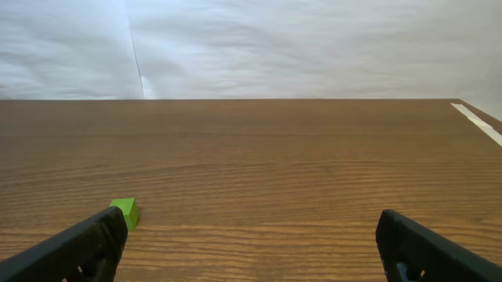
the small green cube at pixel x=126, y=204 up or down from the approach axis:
down
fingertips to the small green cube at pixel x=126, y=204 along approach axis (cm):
15.6
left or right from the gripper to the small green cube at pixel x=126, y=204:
left
